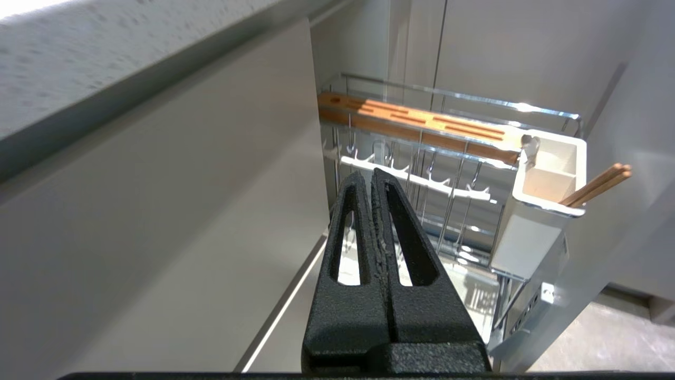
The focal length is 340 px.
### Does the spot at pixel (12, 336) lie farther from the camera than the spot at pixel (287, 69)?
no

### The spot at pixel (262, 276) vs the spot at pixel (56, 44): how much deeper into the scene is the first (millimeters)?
295

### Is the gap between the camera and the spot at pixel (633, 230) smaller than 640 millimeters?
yes

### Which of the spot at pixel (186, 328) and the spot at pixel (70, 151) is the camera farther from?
spot at pixel (186, 328)

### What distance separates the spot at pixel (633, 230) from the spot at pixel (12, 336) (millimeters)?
528

